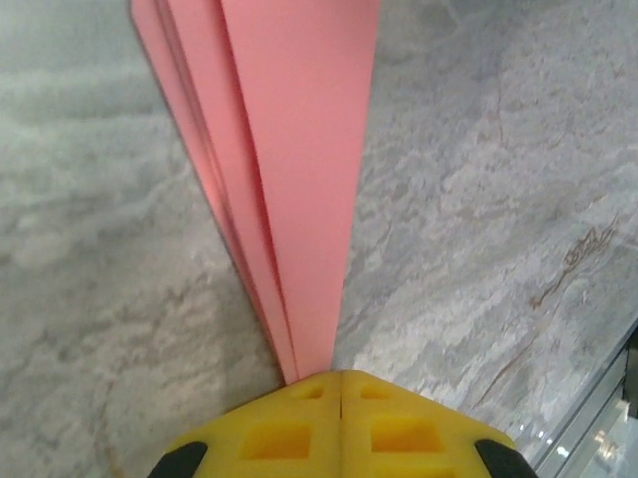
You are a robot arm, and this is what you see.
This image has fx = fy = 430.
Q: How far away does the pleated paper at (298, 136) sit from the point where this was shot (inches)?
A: 2.9 inches
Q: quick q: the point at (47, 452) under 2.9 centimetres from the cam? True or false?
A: false
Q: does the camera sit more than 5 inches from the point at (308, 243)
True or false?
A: false
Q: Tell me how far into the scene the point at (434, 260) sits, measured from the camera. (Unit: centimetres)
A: 10.8 centimetres
